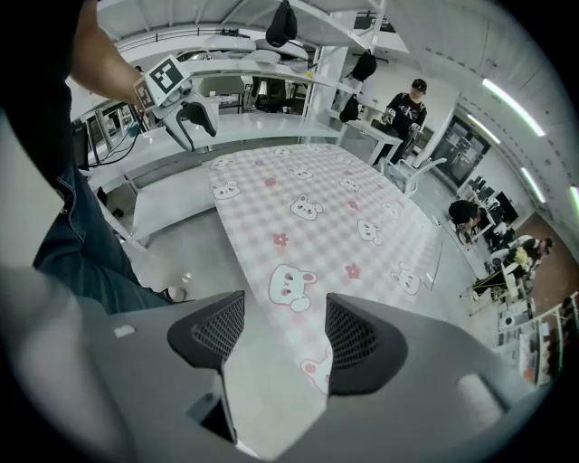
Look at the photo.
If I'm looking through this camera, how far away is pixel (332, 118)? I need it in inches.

51.6

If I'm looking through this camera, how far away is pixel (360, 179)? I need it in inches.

20.1

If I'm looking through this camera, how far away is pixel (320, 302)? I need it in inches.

8.6

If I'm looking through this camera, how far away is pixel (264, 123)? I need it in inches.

35.1

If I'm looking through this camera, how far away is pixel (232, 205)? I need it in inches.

12.6

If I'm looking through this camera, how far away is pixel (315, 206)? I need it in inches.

14.6

